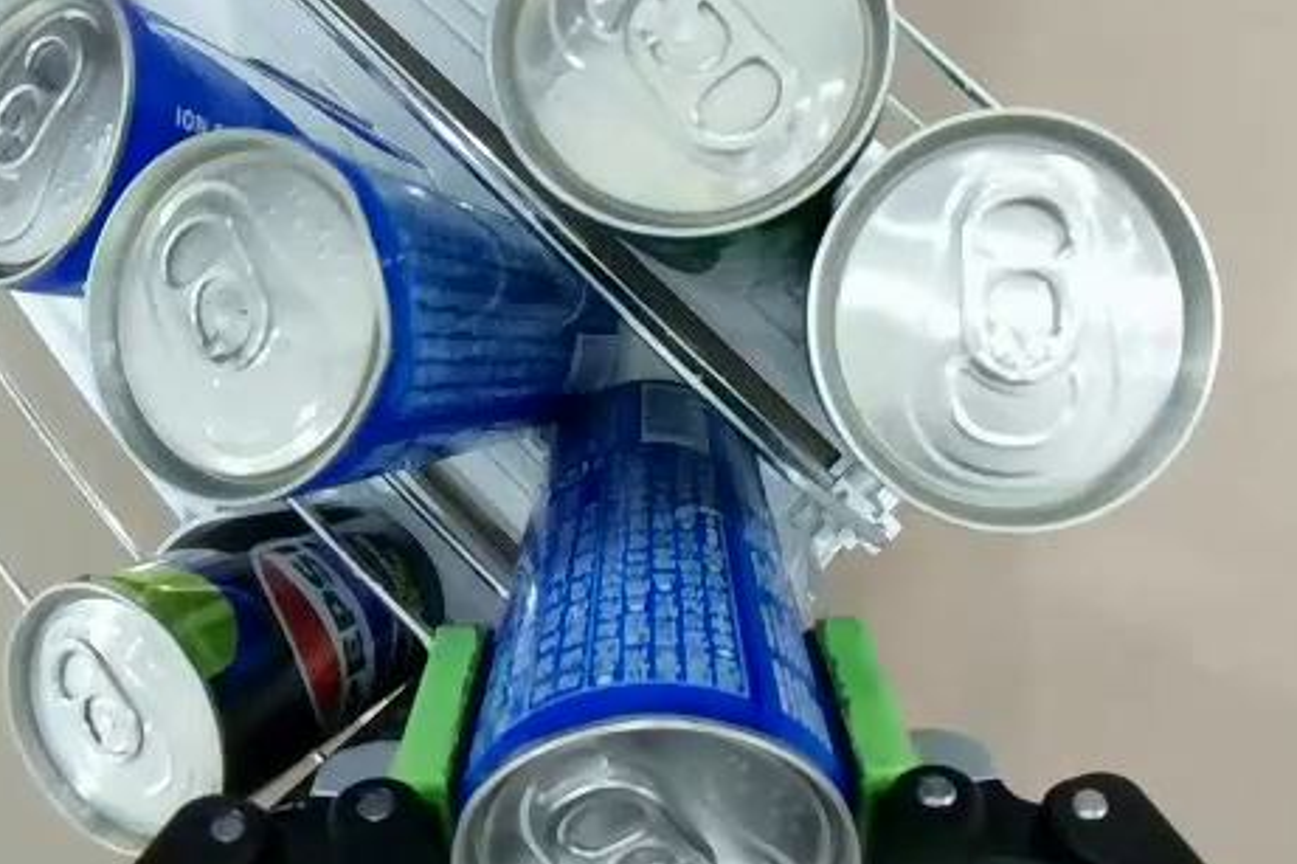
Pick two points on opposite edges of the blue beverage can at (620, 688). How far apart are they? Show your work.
True size ≈ 4.3 cm
Edge pixels: (482, 688), (822, 688)
Size in the image = 822 - 482 = 340 px
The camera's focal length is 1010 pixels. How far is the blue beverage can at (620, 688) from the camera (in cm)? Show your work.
Distance = focal length · true size / size in the image = 1010 · 4.3 / 340 = 12.8 cm
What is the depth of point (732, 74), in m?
0.123
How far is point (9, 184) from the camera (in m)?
0.134
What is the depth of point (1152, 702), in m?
0.252
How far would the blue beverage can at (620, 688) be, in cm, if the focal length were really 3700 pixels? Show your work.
Distance = focal length · true size / size in the image = 3700 · 4.3 / 340 = 46.8 cm
